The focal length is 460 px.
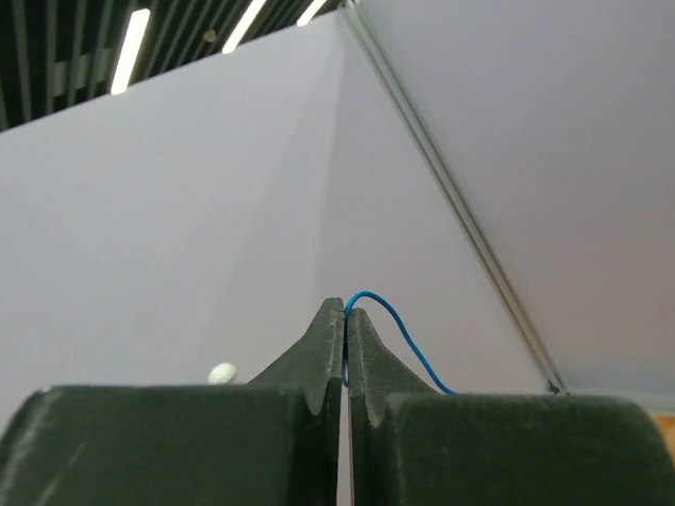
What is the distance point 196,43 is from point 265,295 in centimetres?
311.1

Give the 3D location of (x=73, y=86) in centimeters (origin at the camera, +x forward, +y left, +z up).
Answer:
(284.1, 163.5, 102.8)

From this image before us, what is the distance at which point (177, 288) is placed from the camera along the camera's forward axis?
64.4 centimetres

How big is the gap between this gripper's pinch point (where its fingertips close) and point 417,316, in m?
0.74

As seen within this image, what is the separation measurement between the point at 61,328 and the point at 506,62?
767mm

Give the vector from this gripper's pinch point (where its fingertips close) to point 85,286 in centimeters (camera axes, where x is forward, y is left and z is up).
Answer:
(43.5, 32.4, -2.2)

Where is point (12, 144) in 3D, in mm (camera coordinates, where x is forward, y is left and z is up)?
(566, 401, 133)

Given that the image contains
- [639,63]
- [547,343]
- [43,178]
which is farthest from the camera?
[547,343]

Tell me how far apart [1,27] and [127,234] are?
7.253 feet

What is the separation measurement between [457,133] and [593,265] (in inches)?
14.06

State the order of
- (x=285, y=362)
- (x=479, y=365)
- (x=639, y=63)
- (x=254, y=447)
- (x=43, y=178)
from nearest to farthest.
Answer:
(x=254, y=447) → (x=285, y=362) → (x=43, y=178) → (x=639, y=63) → (x=479, y=365)

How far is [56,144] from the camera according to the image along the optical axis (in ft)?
1.94

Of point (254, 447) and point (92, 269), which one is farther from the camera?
point (92, 269)

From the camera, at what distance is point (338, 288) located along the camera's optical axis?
0.79 meters

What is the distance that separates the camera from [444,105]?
34.35 inches

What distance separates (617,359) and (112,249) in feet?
3.10

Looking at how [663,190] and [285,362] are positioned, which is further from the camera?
[663,190]

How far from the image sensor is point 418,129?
36.34 inches

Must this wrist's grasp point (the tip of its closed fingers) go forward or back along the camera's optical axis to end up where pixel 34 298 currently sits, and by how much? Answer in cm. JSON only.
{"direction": "forward", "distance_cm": 40.4}

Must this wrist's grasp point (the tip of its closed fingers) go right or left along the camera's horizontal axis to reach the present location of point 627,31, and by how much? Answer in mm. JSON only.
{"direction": "right", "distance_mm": 397}

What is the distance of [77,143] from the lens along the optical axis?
23.81 inches

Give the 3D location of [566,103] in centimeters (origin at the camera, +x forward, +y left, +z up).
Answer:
(71.9, -36.8, 23.9)

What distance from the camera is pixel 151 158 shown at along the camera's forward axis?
0.65 m

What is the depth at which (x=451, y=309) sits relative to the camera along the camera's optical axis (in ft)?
3.02

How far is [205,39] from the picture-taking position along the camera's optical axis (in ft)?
10.76

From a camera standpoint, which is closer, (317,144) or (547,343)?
(317,144)

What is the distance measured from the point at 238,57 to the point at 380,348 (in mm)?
749
